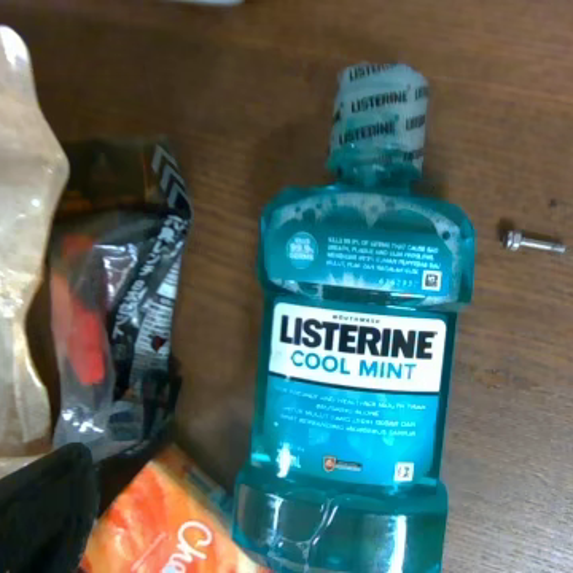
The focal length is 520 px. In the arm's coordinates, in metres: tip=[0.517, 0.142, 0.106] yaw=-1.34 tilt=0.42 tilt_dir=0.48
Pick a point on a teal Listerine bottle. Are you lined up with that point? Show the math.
Teal Listerine bottle: at (366, 247)
Where the gripper would land: (368, 387)
Error right in the picture ≈ -0.001 m
Error up in the picture ≈ 0.045 m
Picture right, in the arm's axes = (cos(yaw), sin(yaw)) = (cos(-1.34), sin(-1.34)) = (0.229, -0.973)
Picture up, in the arm's axes = (-sin(yaw), cos(yaw)) = (0.973, 0.229)
Move = error right · picture right + error up · picture up = -0.001 · (0.229, -0.973) + 0.045 · (0.973, 0.229) = (0.044, 0.011) m
Goal = tip + move = (0.517, 0.142) + (0.044, 0.011) = (0.561, 0.153) m
Length of the move = √(0.044² + 0.011²) = 0.045 m
Lined up (within 0.02 m)? 0.045 ≥ 0.02, so no
